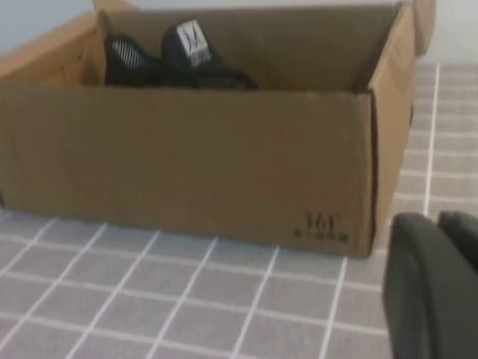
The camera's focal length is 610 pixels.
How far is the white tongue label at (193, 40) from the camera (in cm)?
55.0
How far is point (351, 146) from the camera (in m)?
0.380
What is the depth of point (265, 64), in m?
0.607
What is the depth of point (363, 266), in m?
0.411
